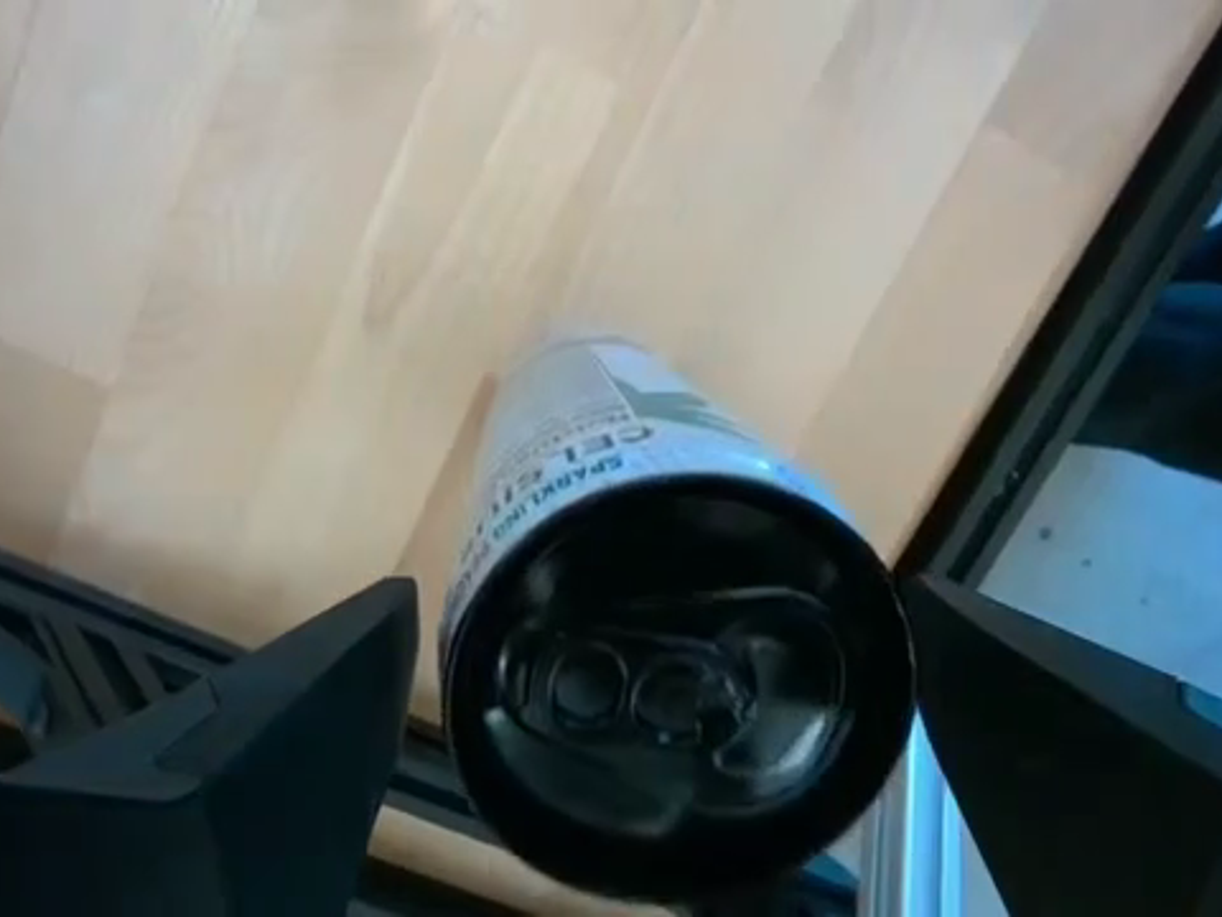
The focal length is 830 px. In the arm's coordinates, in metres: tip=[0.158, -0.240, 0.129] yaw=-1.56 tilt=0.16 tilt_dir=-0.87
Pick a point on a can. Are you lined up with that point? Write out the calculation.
Can: at (681, 701)
Spot straight below the gripper: (653, 611)
Error right in the picture ~ 0.001 m
Error up in the picture ~ -0.006 m
Picture right, in the arm's axes = (cos(yaw), sin(yaw)) = (cos(-1.56), sin(-1.56)) = (0.011, -1.000)
Picture up, in the arm's axes = (-sin(yaw), cos(yaw)) = (1.000, 0.011)
Move = error right * picture right + error up * picture up = 0.001 * (0.011, -1.000) + (-0.006) * (1.000, 0.011) = (-0.006, -0.001) m
New position = tip + move = (0.158, -0.240) + (-0.006, -0.001) = (0.152, -0.241) m
Distance to move = sqrt((-0.006)**2 + (-0.001)**2) = 0.006 m
Lined up (within 0.02 m)? 0.006 < 0.02, so yes
